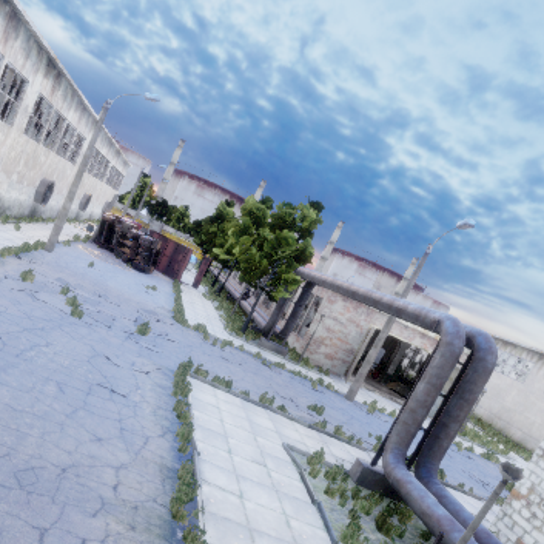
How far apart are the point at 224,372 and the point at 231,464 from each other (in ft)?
27.4

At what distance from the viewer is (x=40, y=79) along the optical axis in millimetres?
28233

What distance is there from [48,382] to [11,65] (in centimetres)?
2039

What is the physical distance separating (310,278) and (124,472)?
1920cm

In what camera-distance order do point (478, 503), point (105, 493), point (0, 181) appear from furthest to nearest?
point (0, 181) > point (478, 503) > point (105, 493)

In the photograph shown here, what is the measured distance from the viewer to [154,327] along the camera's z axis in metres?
21.0

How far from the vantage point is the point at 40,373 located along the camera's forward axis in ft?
34.7

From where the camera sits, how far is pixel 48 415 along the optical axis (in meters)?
8.88

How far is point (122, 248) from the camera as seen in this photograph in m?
40.3

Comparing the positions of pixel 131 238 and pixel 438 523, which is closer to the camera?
pixel 438 523

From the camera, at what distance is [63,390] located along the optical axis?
406 inches

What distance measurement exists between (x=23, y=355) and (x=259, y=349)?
1868cm

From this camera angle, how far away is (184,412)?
11767 mm

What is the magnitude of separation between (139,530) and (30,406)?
363 centimetres

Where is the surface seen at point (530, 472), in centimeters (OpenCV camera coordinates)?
(730, 582, 1466)

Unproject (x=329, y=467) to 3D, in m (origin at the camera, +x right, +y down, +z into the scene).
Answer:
(1.48, 5.33, 13.12)

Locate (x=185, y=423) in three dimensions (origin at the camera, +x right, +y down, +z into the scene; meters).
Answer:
(-2.04, 3.53, 10.97)

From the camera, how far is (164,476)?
8.78 metres

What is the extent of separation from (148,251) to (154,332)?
18630 millimetres

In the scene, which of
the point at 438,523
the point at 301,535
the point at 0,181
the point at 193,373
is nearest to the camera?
the point at 301,535

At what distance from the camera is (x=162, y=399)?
41.9 feet

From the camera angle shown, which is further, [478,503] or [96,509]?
[478,503]

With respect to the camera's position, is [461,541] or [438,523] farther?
[438,523]
